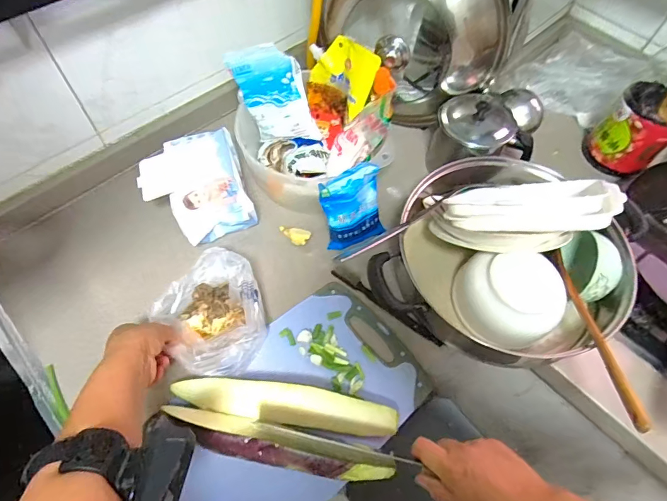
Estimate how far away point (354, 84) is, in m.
0.67
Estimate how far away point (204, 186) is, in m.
0.61
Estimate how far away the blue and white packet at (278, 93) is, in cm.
66.0
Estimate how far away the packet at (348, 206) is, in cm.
62.4
